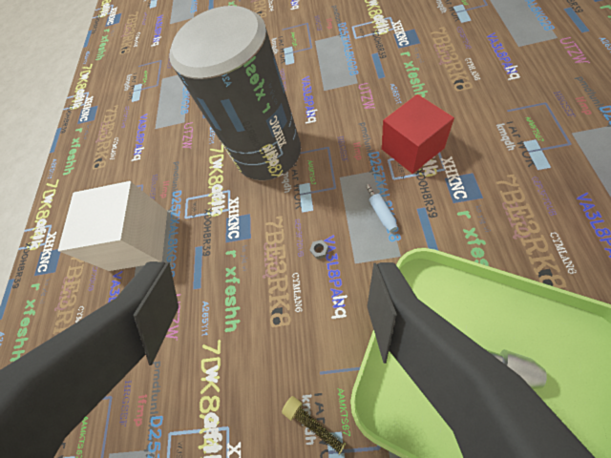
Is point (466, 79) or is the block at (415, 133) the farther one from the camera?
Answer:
point (466, 79)
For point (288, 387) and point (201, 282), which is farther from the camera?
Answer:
point (201, 282)
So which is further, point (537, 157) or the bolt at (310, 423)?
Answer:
point (537, 157)
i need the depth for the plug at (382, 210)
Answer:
0.252m
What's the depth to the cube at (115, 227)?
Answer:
0.240m
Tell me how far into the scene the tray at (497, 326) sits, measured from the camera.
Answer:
0.209m
